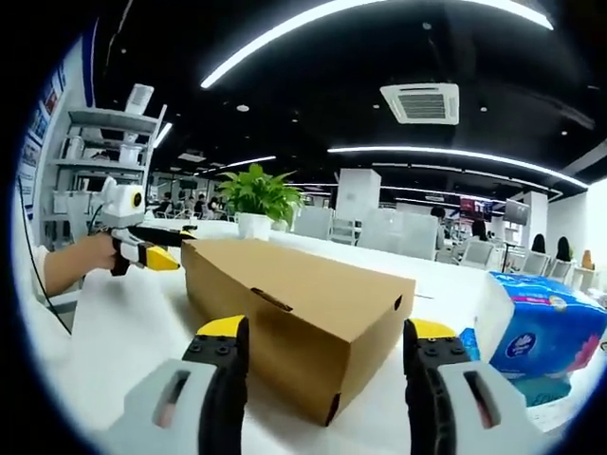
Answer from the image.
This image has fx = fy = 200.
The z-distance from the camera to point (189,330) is 18.1 centimetres.
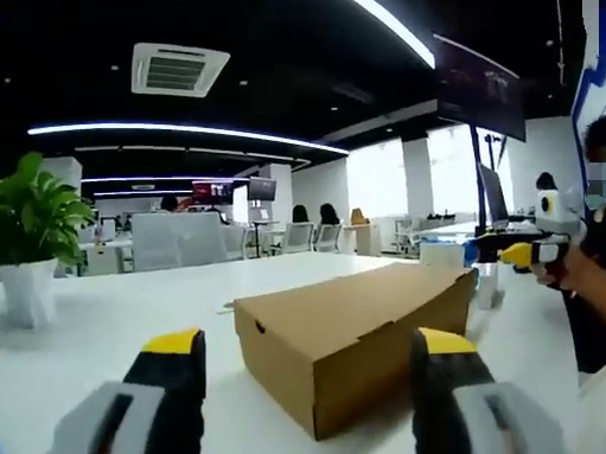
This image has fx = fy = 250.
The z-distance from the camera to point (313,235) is 354.8 centimetres.
